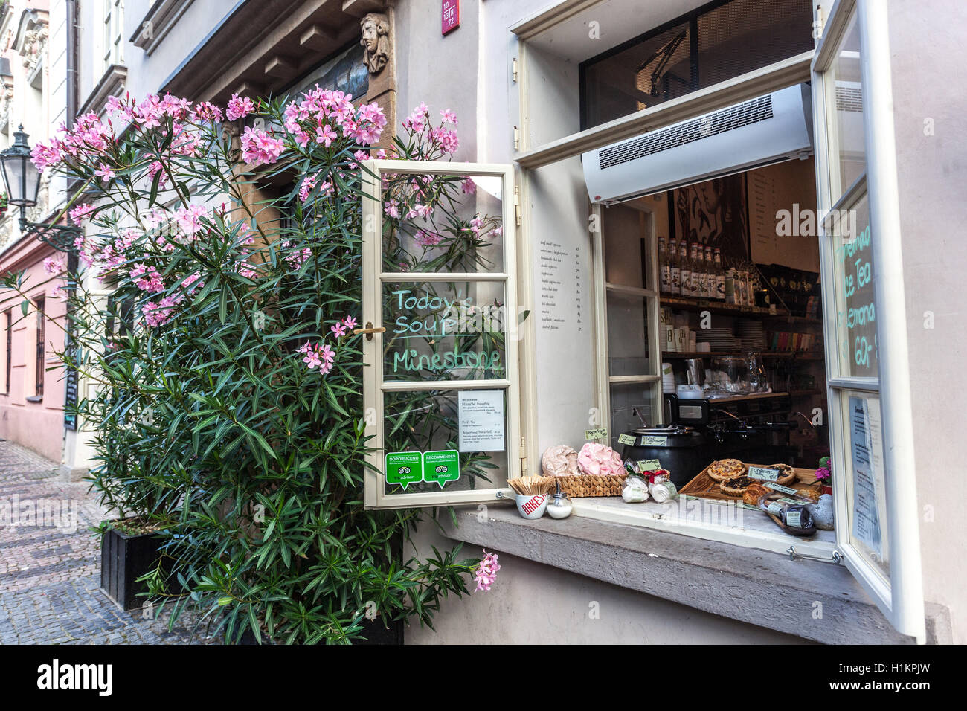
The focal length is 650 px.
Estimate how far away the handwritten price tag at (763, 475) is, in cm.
296.3
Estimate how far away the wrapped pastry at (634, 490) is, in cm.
293.6
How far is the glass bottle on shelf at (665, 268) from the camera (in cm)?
433.6
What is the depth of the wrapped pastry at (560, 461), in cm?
310.4
